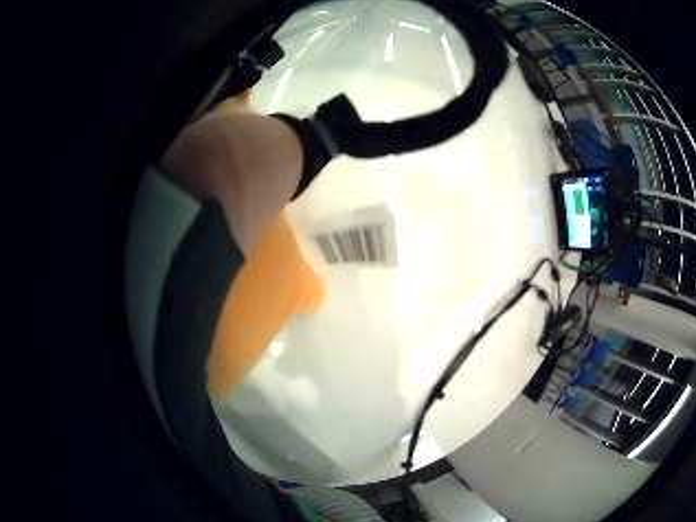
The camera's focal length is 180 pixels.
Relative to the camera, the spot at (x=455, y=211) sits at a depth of 12.0cm.
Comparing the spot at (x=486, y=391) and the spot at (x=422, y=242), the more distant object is the spot at (x=486, y=391).
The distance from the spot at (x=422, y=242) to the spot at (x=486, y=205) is 7.8cm.
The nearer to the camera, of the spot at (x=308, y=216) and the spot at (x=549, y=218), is the spot at (x=308, y=216).
